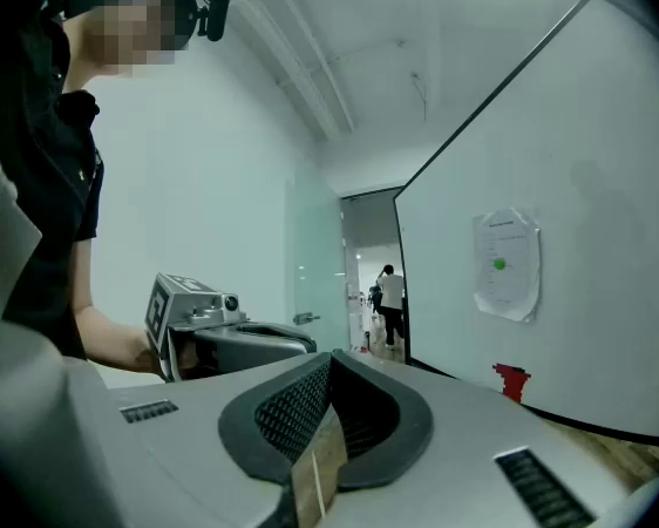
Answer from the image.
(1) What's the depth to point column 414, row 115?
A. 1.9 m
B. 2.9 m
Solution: A
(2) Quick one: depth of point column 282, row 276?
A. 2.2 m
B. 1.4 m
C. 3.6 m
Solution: B
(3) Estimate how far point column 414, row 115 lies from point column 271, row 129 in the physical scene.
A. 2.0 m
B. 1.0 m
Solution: A
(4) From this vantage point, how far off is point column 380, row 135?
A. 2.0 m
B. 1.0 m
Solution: A
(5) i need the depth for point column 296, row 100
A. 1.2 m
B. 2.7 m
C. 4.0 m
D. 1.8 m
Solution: D
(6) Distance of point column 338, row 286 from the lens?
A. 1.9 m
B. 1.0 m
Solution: A
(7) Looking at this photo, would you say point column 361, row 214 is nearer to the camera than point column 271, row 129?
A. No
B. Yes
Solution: A
